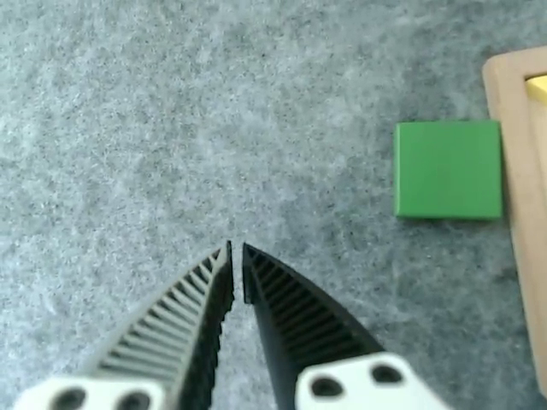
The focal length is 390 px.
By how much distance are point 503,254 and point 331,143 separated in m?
0.071

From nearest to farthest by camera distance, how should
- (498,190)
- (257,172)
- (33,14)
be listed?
(498,190) → (257,172) → (33,14)

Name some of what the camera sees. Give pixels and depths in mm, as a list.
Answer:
- green square (446, 169): 132 mm

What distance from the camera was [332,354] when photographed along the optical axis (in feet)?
0.278

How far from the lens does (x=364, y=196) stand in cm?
14.3

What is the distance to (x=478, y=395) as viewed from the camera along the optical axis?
129mm

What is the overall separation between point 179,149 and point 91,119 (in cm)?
4.4

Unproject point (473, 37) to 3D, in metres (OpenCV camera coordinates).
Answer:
(0.073, -0.062, 0.140)

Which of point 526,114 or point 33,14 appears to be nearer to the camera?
point 526,114

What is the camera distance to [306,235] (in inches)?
5.74

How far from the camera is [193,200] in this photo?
156 millimetres

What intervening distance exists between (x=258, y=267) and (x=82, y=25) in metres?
0.142

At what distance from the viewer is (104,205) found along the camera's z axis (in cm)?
16.5

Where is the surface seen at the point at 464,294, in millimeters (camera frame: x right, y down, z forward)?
(66, 30, 133)

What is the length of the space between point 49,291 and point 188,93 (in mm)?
104

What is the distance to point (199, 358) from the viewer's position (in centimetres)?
8.8

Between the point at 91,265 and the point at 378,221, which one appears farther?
the point at 91,265

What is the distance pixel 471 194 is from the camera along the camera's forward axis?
0.425ft
